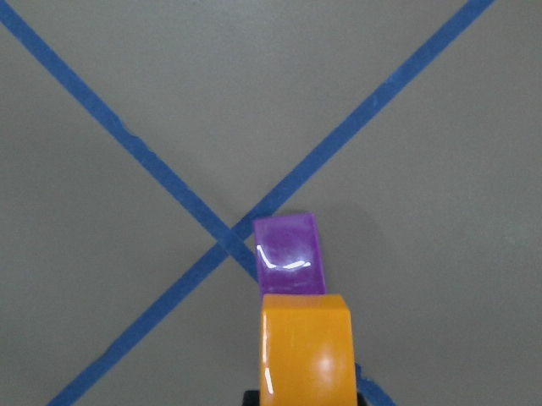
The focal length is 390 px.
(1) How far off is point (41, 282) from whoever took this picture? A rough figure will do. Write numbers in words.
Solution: Twenty-two centimetres
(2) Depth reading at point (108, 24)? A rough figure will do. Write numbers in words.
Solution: Twenty-two centimetres
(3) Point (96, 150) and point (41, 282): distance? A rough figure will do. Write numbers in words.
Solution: Eight centimetres
